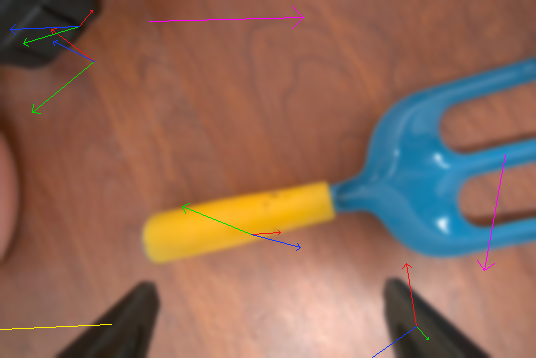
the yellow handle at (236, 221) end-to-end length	0.10 metres
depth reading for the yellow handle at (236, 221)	0.12 metres
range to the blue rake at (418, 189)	0.11 metres
